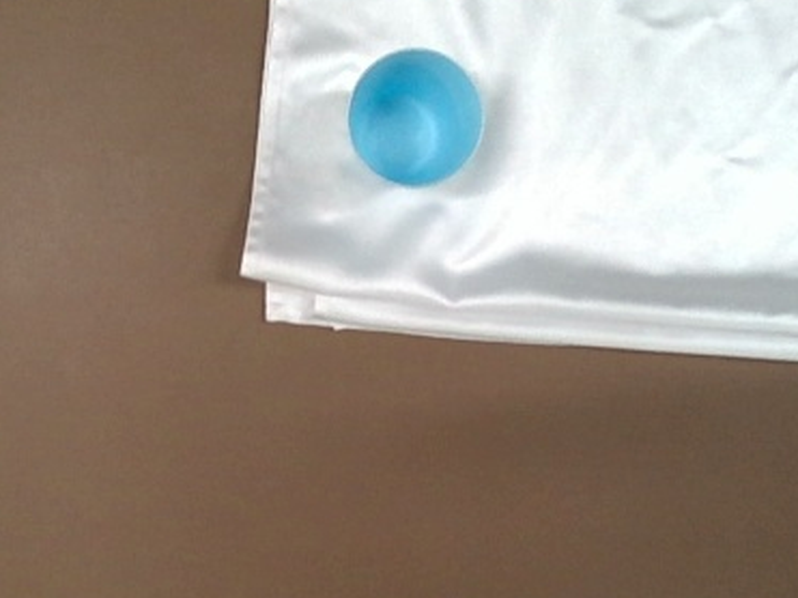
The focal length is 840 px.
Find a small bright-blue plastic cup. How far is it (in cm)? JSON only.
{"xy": [414, 104], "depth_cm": 49.0}
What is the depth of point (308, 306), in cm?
55.5
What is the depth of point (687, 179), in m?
0.538
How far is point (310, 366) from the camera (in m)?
0.564
